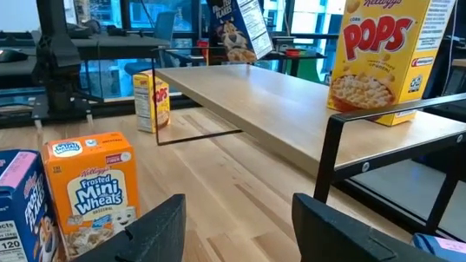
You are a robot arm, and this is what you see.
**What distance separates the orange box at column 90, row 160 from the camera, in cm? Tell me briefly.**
It's roughly 24.5 centimeters from the lens.

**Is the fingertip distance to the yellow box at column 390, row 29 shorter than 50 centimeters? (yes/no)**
yes

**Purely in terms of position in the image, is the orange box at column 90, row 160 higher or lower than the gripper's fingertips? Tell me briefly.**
In the image, the orange box at column 90, row 160 appears higher than the gripper's fingertips.

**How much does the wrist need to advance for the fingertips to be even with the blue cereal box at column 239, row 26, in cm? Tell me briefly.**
Close to 38.2 centimeters.

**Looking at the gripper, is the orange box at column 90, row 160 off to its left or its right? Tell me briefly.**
Easy: left.

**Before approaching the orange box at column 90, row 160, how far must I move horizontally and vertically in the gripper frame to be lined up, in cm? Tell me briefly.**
You'd move 12.1 centimeters left and 3.3 centimeters down.

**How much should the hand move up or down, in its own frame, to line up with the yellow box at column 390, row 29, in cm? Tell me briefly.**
Go 7.5 centimeters up.

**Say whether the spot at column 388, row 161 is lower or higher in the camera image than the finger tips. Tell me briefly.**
In the camera image, the spot at column 388, row 161 appears higher than the finger tips.

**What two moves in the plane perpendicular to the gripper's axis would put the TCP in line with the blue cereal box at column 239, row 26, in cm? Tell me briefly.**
Move 2.4 centimeters right and 9.3 centimeters up.

